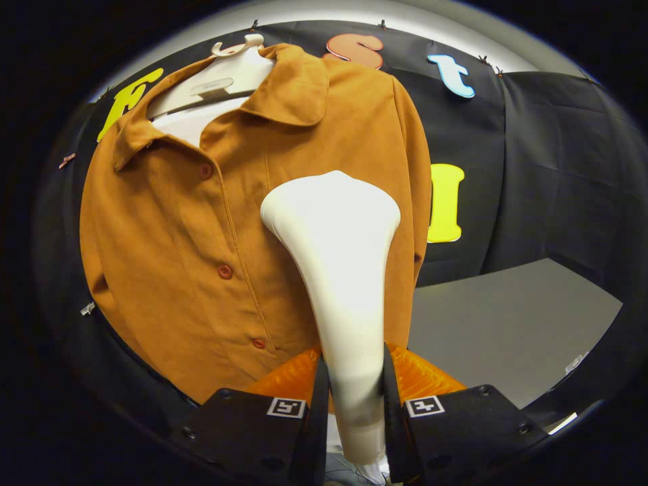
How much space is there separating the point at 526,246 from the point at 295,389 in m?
1.055

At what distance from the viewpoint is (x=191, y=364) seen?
19.8cm

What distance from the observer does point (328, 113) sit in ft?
0.512

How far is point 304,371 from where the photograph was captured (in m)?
0.098

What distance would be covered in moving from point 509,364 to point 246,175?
14.55 inches

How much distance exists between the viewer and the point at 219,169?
0.490 ft

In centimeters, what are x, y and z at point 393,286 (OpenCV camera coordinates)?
(6.5, 4.8, 20.0)

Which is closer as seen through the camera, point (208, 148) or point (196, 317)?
point (208, 148)

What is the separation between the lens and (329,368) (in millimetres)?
104

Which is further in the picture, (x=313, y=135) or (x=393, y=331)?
(x=393, y=331)

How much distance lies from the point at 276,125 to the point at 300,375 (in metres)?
0.195

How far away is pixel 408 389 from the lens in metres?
0.072

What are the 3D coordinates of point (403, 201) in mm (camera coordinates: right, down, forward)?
(69, -42, 180)

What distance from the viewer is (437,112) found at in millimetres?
548

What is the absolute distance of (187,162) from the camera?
5.59 inches

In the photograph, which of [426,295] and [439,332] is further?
[426,295]

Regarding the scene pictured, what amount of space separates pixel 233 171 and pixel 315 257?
10.7 centimetres

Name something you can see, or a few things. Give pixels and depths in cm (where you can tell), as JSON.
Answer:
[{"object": "black cloth wall", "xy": [554, 169]}, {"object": "white hanger", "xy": [223, 74]}, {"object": "white garment steamer", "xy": [338, 250], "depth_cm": 11.7}, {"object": "rust-orange buttoned shirt", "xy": [190, 243], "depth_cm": 16.9}]
